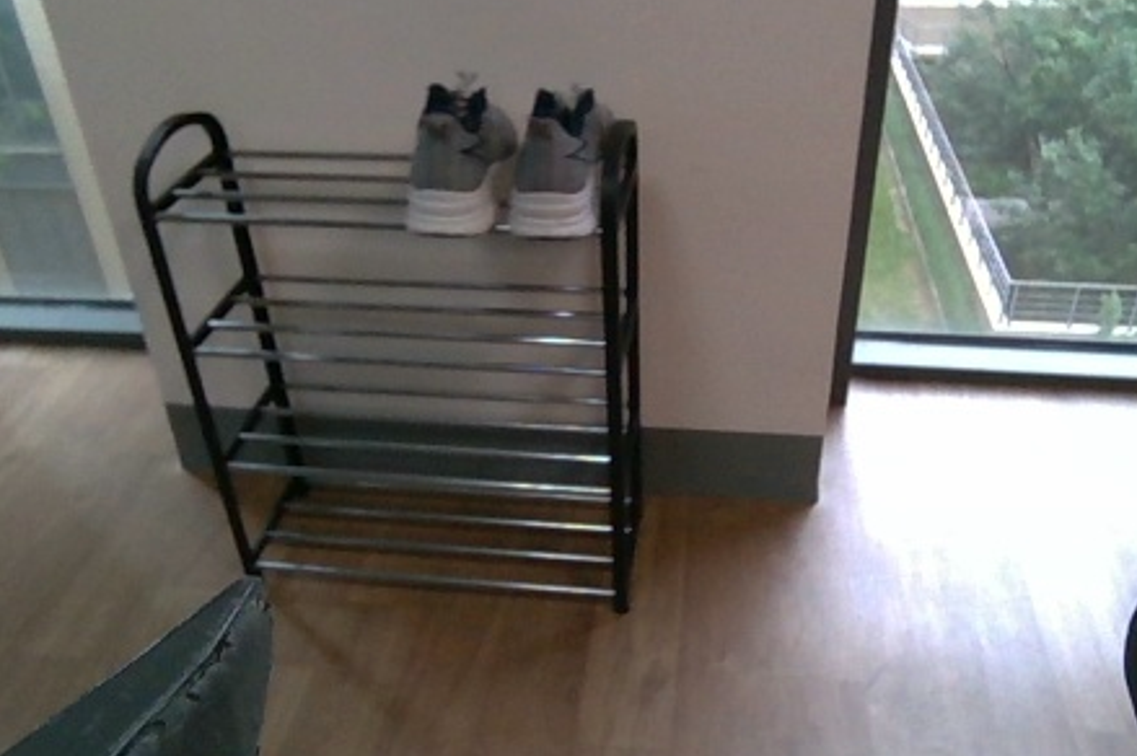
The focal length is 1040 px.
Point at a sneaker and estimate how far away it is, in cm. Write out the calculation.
Pixel: (464, 138)
Endpoints: (451, 233), (474, 92)
Size in pixels = sqrt((474 - 451)**2 + (233 - 92)**2) = 143 px
Actual size ~ 13.7 cm
Distance = focal length * actual size / size in pixels = 1040 * 13.7 / 143 = 99.6 cm
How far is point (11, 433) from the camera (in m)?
1.53
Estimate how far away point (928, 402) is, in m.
1.56
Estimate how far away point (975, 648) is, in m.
1.14
